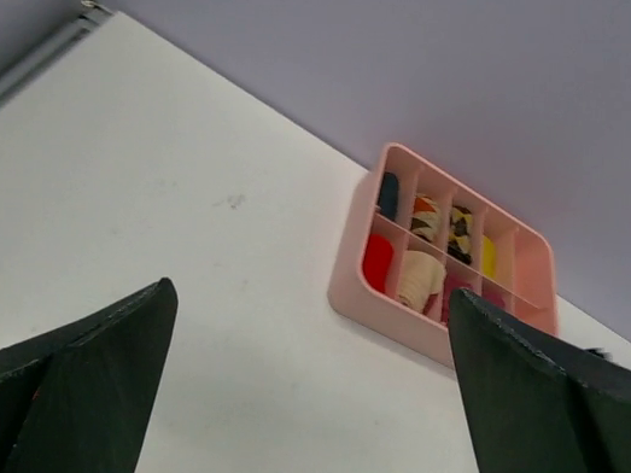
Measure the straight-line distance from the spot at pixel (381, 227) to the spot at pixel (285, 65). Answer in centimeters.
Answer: approximately 24.5 cm
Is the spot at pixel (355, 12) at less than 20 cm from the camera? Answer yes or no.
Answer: no
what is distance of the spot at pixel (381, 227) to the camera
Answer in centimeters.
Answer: approximately 57.2 cm
